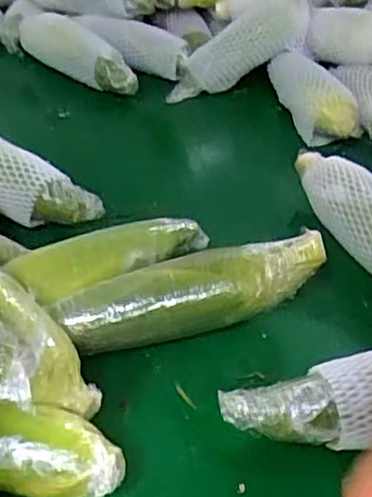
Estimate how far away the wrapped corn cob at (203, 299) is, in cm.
59.6
